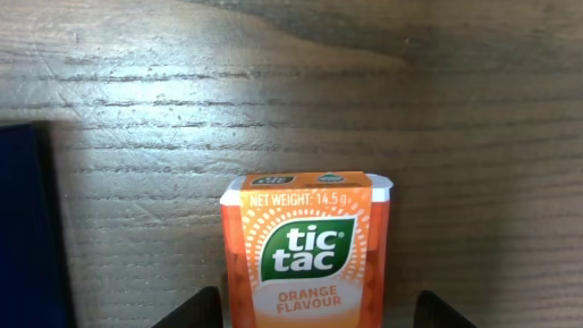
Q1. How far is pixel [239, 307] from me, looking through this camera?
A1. 78 millimeters

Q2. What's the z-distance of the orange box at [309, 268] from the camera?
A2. 74 millimeters

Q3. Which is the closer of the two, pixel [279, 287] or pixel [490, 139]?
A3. Pixel [279, 287]

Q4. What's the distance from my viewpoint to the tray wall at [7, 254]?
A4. 87 millimeters

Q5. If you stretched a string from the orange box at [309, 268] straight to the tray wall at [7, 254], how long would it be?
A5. 70 millimeters

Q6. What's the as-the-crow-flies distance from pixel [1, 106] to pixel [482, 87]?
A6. 116 millimeters

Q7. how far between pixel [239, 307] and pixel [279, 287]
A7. 10 millimeters

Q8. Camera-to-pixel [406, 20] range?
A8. 89 millimeters

